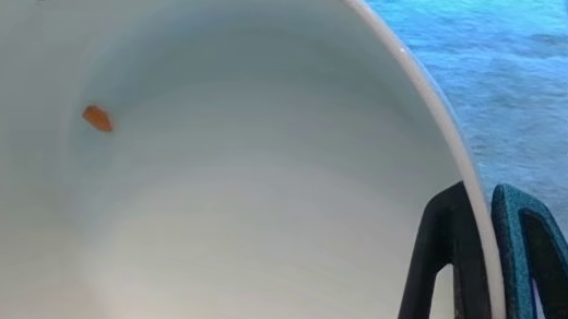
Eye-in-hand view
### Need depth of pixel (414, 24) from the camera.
1.44 m

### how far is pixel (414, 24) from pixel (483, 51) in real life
0.16 m

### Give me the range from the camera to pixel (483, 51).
1.36 m

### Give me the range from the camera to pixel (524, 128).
1.18 m

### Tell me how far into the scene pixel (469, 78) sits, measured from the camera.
1.30 m

